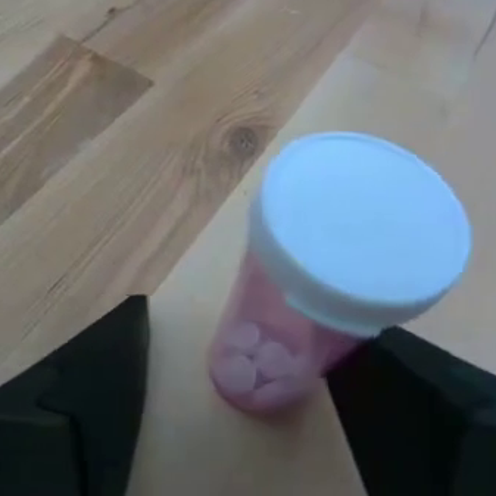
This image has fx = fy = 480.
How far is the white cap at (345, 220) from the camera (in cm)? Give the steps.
True span ≈ 2.7 cm
Edges: (279, 154), (430, 305)
Span in the image = √((430 − 279)² + (305 − 154)²) = 214 px
Distance = focal length × true span / span in the image = 480 × 2.7 / 214 = 6.1 cm
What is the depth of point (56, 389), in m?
0.064
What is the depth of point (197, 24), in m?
0.180
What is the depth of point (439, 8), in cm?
20.6
